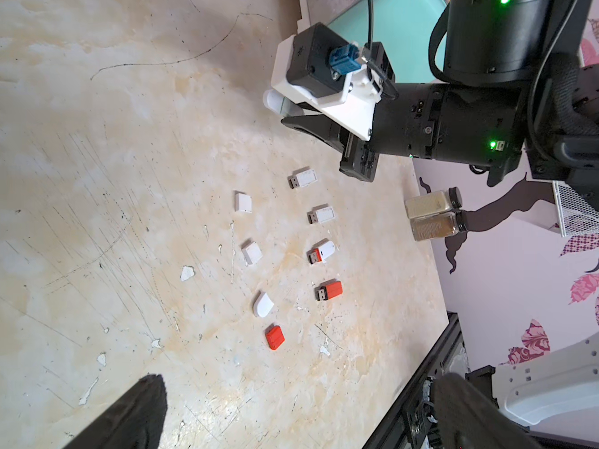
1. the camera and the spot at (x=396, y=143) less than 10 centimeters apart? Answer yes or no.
No
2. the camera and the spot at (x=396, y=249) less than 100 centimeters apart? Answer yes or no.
Yes
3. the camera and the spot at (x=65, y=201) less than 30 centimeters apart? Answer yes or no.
Yes
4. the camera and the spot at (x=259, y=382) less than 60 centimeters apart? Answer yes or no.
Yes
